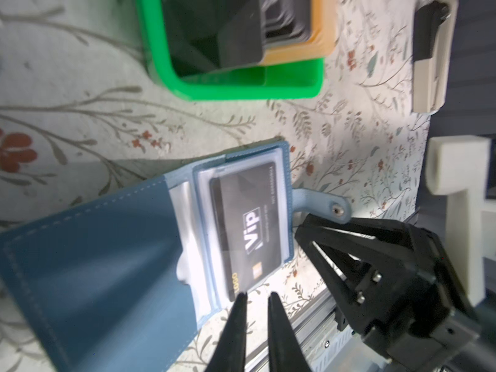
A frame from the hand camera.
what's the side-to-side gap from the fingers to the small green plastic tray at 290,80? Should be 2.3 centimeters right.
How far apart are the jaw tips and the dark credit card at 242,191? Approximately 6.5 centimeters.
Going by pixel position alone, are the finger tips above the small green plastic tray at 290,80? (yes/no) No.
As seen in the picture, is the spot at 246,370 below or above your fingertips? The spot at 246,370 appears below the fingertips in the picture.
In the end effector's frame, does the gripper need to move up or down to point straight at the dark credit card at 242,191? Shift up.
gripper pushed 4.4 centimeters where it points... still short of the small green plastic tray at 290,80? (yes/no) yes
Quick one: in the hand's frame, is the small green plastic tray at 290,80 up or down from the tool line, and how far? Target offset 8.4 centimeters up.
